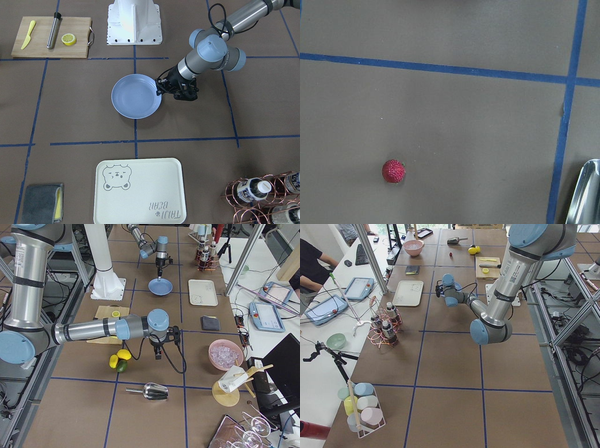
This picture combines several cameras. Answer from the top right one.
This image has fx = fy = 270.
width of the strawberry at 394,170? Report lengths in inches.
Roughly 1.2 inches.
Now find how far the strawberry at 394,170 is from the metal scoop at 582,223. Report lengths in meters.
Just about 0.240 meters.
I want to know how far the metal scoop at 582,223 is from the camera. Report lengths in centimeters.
It's about 31.9 centimeters away.
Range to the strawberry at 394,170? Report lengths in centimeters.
It's roughly 35.2 centimeters from the lens.
